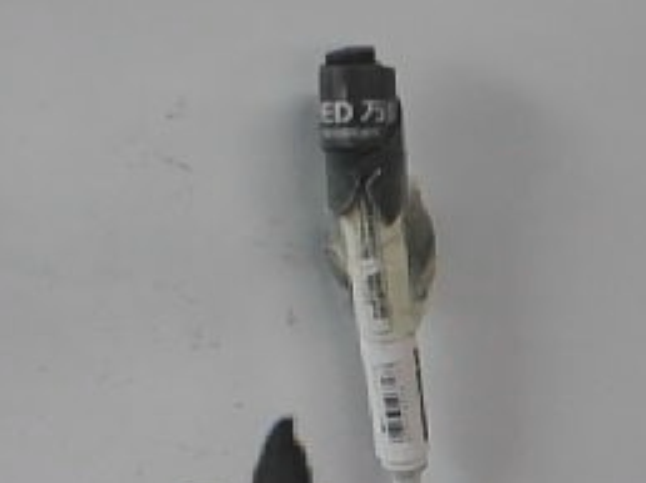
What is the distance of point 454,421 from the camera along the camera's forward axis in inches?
13.79

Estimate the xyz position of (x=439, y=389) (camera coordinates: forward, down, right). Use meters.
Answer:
(0.348, 0.042, 0.033)

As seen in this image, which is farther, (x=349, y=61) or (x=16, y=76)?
(x=16, y=76)

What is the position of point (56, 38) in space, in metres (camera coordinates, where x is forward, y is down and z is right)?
(0.323, -0.053, -0.070)

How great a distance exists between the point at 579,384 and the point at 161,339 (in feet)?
0.388

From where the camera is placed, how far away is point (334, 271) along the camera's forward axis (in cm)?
33.8

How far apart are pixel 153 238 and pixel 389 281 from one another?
6.8 cm

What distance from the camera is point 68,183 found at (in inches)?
13.06

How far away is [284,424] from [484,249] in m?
0.073

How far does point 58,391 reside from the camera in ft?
1.134

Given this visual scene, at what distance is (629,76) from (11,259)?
17.3cm

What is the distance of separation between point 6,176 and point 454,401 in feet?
0.458

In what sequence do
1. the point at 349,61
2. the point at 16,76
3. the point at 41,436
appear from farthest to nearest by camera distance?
the point at 41,436
the point at 16,76
the point at 349,61

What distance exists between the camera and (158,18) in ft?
1.059

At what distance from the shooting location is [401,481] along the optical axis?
338 millimetres

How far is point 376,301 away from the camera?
31.7 centimetres

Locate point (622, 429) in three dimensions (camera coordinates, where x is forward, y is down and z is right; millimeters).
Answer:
(352, 53, 85)

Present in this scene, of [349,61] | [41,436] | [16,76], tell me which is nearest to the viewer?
[349,61]

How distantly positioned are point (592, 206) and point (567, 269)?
1.8 centimetres

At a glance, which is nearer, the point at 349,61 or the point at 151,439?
the point at 349,61

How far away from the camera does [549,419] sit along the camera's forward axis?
0.351 m

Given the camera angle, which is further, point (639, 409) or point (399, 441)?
point (639, 409)

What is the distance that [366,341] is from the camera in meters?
0.322
